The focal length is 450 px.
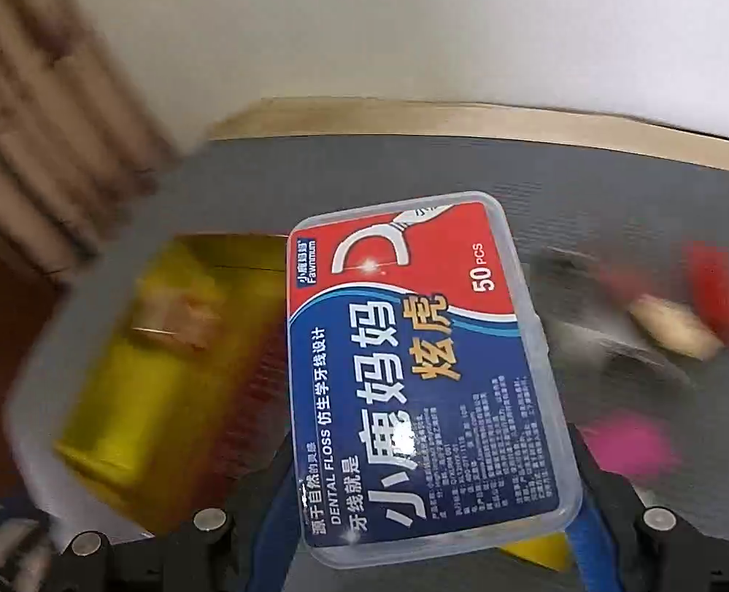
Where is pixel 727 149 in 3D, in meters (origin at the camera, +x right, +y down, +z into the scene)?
(0.268, -0.119, 0.246)

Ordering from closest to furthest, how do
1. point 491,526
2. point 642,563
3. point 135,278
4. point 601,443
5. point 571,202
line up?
point 642,563 → point 491,526 → point 601,443 → point 571,202 → point 135,278

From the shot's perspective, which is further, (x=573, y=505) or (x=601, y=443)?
(x=601, y=443)

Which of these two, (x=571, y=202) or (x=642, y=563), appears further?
(x=571, y=202)

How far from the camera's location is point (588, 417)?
7.25 inches

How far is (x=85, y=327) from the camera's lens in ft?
1.46

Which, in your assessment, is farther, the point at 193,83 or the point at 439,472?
the point at 193,83

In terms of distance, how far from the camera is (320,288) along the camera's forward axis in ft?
0.36

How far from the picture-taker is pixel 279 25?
1.534 feet

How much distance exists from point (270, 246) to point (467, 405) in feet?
0.80

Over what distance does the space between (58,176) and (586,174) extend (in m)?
0.90

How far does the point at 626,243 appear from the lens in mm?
225

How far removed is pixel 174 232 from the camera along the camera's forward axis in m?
0.47

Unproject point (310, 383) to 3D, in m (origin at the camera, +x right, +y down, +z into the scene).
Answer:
(-0.012, 0.019, 0.096)

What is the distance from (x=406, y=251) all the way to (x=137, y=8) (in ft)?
2.07

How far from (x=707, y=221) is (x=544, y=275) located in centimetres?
11.7

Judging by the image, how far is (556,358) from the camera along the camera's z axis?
0.20m

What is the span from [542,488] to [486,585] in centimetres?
12.0

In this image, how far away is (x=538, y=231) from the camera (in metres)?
0.25

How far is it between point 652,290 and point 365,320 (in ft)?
0.60

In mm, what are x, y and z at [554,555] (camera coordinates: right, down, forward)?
(78, 111, 156)

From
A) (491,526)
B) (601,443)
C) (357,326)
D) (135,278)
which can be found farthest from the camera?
(135,278)

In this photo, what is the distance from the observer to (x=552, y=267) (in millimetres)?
232
